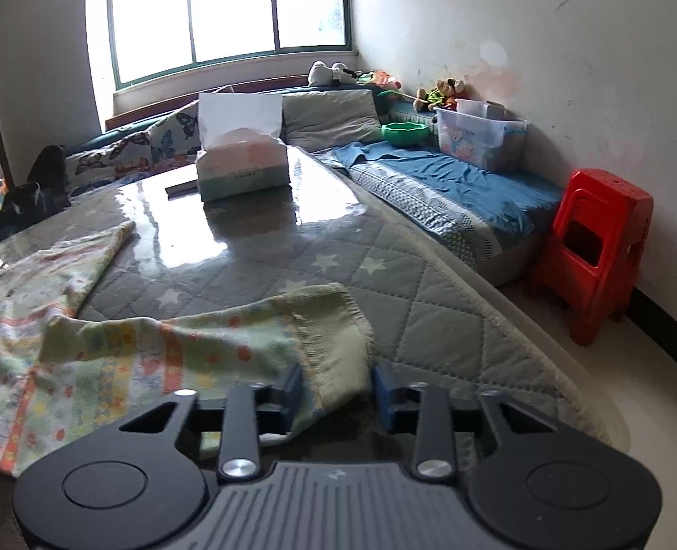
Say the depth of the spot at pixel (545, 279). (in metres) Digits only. 1.112
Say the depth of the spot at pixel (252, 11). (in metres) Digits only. 2.105
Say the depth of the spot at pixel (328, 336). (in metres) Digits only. 0.191
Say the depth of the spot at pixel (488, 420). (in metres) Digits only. 0.070
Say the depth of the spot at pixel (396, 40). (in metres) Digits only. 2.002
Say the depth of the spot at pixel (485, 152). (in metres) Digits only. 1.352
